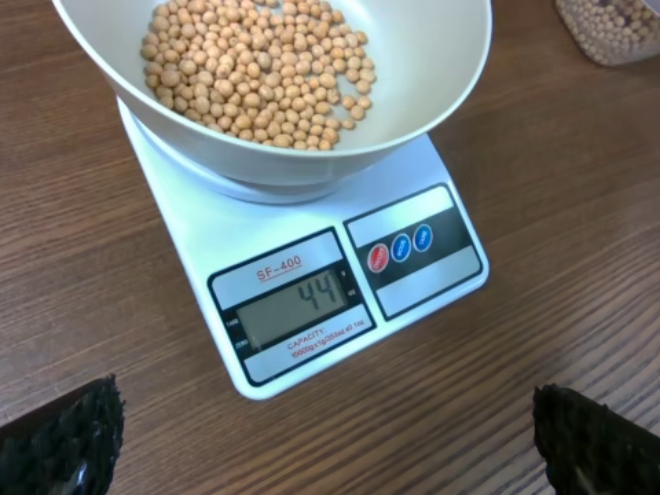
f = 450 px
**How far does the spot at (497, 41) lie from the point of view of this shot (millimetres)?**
It's roughly 323 mm from the lens.

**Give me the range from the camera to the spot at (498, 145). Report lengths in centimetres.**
29.6 cm or so.

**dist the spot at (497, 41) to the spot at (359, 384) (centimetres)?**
It comes to 26.3 cm.

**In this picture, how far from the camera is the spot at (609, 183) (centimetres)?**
Roughly 31.0 cm.

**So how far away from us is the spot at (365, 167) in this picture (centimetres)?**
Close to 17.1 cm.

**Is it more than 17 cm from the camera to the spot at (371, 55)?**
yes

